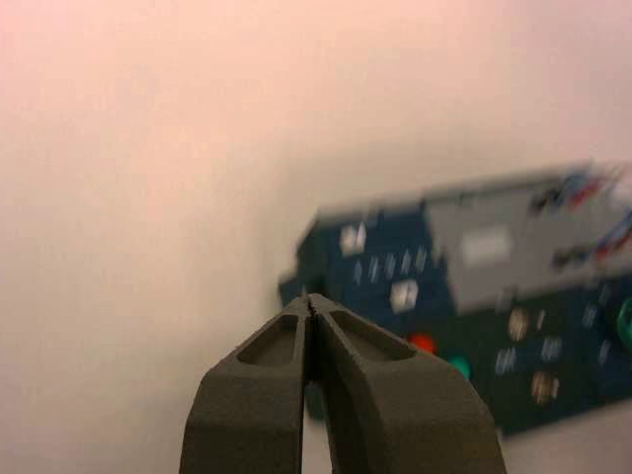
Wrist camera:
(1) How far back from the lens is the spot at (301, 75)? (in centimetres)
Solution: ~53.1cm
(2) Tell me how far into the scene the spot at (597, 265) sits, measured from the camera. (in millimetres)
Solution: ~430mm
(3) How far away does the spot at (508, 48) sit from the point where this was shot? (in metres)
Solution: ~0.616m
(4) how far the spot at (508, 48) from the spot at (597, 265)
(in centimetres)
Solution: ~34.5cm
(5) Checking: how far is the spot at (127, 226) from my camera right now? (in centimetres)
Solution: ~42.7cm
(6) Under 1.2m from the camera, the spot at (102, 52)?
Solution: yes
